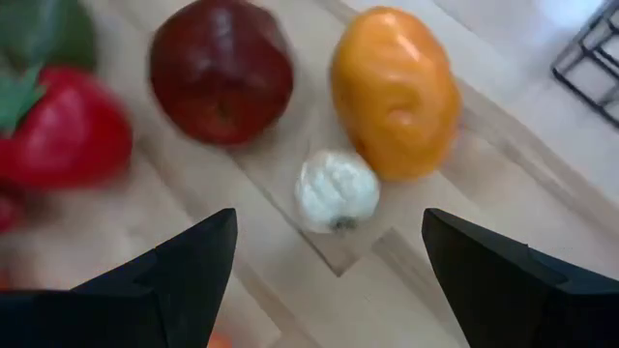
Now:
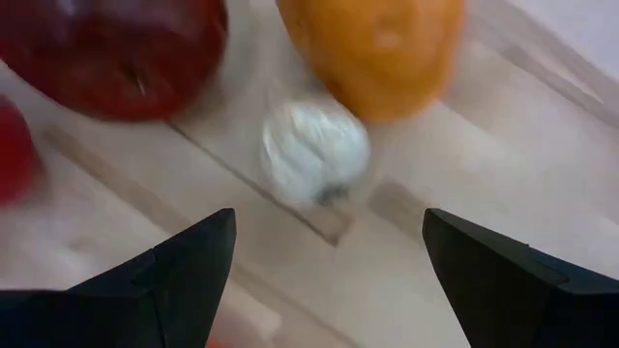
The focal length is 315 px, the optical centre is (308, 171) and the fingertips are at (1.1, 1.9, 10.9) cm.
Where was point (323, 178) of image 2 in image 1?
[339, 210]
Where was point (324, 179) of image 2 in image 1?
[340, 212]
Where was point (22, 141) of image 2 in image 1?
[124, 142]
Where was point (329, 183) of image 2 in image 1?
[343, 216]
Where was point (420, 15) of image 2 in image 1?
[425, 107]
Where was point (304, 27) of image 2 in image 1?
[345, 102]
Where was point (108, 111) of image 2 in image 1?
[197, 131]
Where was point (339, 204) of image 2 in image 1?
[350, 245]
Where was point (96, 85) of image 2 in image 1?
[198, 112]
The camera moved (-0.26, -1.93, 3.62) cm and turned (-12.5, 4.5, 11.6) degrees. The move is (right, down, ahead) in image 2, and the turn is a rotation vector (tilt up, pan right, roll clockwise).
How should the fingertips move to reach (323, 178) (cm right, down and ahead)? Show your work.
Same point in image 1: (339, 210)
Lens distortion: small
Without the rotation = (339, 210) rotated by (12.5, -4.5, -11.6) degrees = (314, 137)
Parallax in y = 137 - 178 = -41 px
Pixels from centre = 137 - 171 = -34 px
Depth = (focal length * move down - pixels from centre * move ahead) / parallax = (315 * (-1.93) - (-34) * 3.62) / (-41) = (-607.95 - (-123.08)) / (-41) = -484.87 / (-41) = 11.8 cm
Right of the camera = (x - centre x) * depth / focal length = (323 - 308) * 11.8 / 315 = 0.6 cm
Down from the camera = (y - centre y) * depth / focal length = (178 - 171) * 11.8 / 315 = 0.3 cm
From the fingertips = (right, down, depth) - fingertips = (0.6, 0.3, 11.8) - (1.1, 1.9, 10.9) = (-0.5, -1.6, 0.9) cm
Between the fingers? maybe
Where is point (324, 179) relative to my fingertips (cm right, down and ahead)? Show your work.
Same point in image 1: (340, 212)
Lens distortion: small
Without the rotation = (340, 212) rotated by (12.5, -4.5, -11.6) degrees = (316, 139)
Parallax in y = 139 - 179 = -40 px
Pixels from centre = 139 - 171 = -32 px
Depth = (focal length * move down - pixels from centre * move ahead) / parallax = (315 * (-1.93) - (-32) * 3.62) / (-40) = (-607.95 - (-115.84)) / (-40) = -492.11 / (-40) = 12.3 cm
Right of the camera = (x - centre x) * depth / focal length = (324 - 308) * 12.3 / 315 = 0.6 cm
Down from the camera = (y - centre y) * depth / focal length = (179 - 171) * 12.3 / 315 = 0.3 cm
From the fingertips = (right, down, depth) - fingertips = (0.6, 0.3, 12.3) - (1.1, 1.9, 10.9) = (-0.5, -1.6, 1.4) cm
Between the fingers? no
